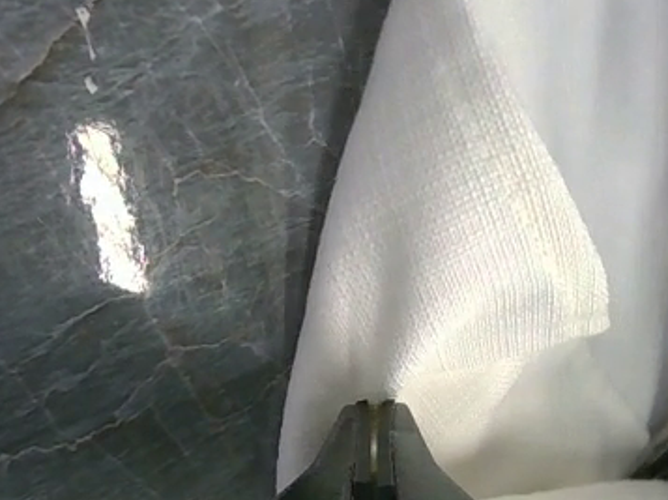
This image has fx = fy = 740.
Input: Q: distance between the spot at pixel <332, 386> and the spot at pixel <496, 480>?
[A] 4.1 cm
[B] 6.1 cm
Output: B
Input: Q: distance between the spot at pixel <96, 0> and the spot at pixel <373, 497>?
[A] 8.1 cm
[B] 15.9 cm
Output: A
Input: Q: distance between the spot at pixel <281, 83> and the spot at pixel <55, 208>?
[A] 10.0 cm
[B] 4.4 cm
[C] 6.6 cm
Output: B
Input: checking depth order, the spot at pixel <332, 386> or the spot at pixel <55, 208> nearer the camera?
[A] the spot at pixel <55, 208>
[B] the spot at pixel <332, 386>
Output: A
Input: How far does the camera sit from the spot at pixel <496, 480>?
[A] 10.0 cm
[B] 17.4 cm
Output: B
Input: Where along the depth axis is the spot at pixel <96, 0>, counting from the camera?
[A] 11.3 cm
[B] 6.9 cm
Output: A
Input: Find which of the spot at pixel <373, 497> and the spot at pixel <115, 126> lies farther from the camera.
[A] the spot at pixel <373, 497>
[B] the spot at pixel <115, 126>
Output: B
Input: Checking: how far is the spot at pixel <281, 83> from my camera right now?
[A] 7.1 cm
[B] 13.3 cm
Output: B
